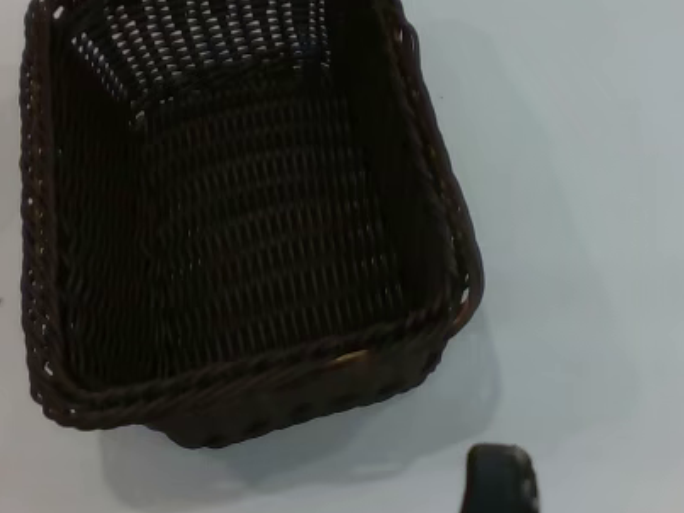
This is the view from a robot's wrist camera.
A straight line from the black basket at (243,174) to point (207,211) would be 3.4 cm long.
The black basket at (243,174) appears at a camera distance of 63.7 cm.
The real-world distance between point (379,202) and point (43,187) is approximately 19.0 cm.
